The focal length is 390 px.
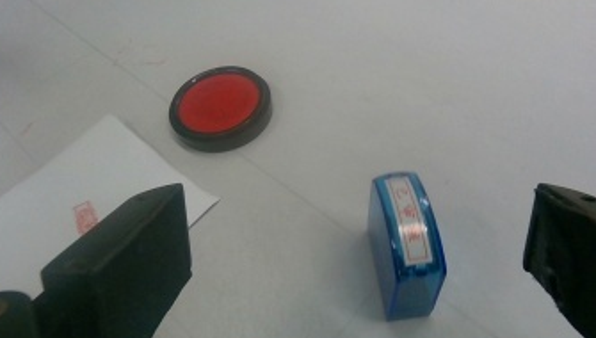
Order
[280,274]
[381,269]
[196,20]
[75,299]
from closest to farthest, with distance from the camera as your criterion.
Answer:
[75,299] → [381,269] → [280,274] → [196,20]

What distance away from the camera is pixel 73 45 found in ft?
1.144

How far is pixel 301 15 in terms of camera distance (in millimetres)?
334

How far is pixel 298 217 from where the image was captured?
0.716 ft

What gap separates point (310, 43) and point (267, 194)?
5.62 inches

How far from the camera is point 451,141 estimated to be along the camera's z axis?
23.4 centimetres

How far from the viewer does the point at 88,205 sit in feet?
0.793

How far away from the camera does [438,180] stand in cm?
21.9

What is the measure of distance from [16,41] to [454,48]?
0.377m

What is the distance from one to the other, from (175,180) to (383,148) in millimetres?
131

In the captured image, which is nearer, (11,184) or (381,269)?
(381,269)

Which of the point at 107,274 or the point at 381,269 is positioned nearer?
the point at 107,274

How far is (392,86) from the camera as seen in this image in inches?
10.60

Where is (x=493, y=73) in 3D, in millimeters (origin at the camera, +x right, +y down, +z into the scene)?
(137, -67, 264)

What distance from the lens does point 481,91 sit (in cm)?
25.5

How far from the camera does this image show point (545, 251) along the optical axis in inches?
3.23

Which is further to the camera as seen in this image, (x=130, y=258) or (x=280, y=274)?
(x=280, y=274)

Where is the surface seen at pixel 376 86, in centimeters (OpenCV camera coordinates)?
(5.6, -5.8, 27.1)

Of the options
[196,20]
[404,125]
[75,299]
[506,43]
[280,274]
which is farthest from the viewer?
[196,20]

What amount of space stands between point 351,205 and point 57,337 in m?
0.172

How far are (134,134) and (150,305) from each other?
0.725ft

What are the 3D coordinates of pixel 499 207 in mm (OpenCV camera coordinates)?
(111, 21, 205)

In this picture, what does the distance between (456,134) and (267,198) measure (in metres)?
0.124
